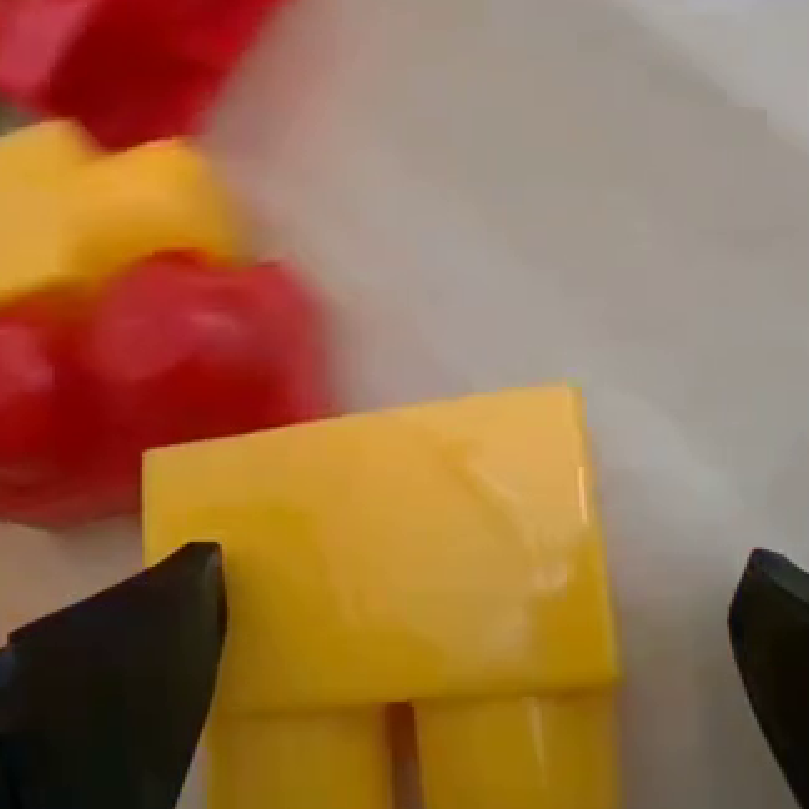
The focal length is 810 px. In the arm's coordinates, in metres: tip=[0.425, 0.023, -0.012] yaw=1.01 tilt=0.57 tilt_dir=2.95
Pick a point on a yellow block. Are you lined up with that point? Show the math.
Yellow block: pixel (385, 580)
Where the gripper would land: (487, 577)
Error right in the image: about -0.012 m
Error up in the image: about 0.000 m
Image right, in the arm's axes = (cos(yaw), sin(yaw)) = (cos(1.01), sin(1.01)) = (0.532, 0.847)
Image up, in the arm's axes = (-sin(yaw), cos(yaw)) = (-0.847, 0.532)
Move = error right * image right + error up * image up = -0.012 * (0.532, 0.847) + 0.000 * (-0.847, 0.532) = (-0.006, -0.010) m
Target = tip + move = (0.425, 0.023) + (-0.006, -0.010) = (0.419, 0.013) m
Distance to move = sqrt((-0.006)^2 + (-0.010)^2) = 0.012 m
Lined up (within 0.02 m)? 0.012 < 0.02, so yes
